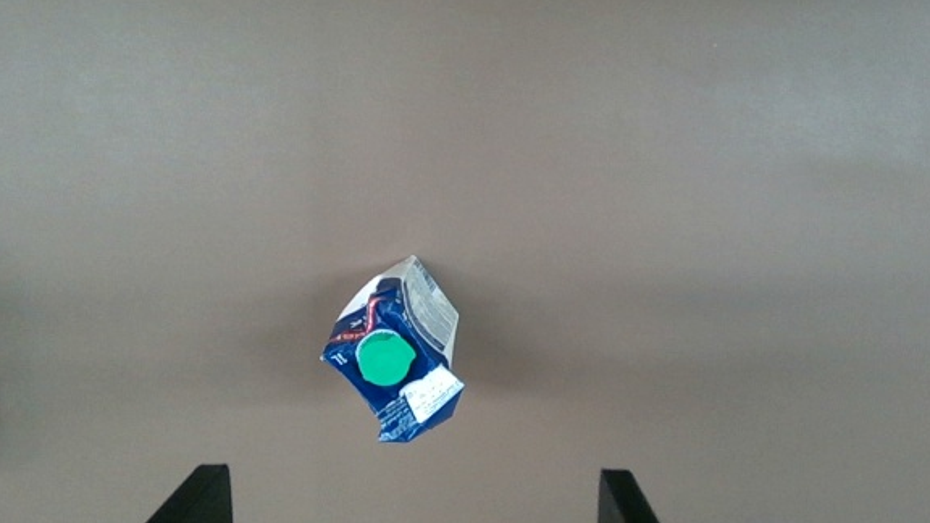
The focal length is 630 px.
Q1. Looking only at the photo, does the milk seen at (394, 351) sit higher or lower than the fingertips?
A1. higher

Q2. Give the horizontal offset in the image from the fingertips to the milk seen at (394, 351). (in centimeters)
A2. left 2.7 cm

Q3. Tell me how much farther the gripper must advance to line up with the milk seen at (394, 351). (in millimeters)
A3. 207 mm

